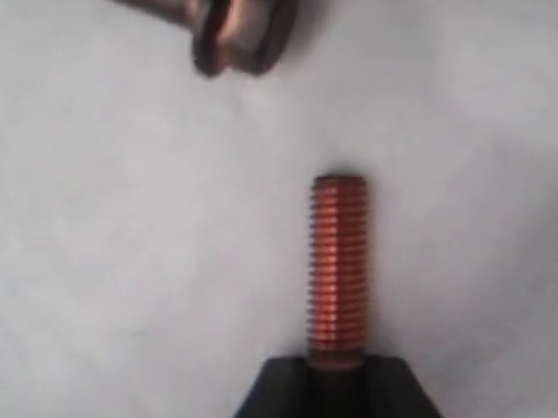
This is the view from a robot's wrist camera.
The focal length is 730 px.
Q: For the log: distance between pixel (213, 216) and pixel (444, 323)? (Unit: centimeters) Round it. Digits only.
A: 4
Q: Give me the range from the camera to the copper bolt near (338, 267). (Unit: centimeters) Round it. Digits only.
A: 11
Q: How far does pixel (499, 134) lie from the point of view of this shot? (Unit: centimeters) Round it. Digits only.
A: 11
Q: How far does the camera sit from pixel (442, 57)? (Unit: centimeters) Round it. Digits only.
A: 11
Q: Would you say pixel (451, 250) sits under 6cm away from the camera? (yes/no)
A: No.
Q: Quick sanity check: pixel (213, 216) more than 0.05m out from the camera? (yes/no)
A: Yes.
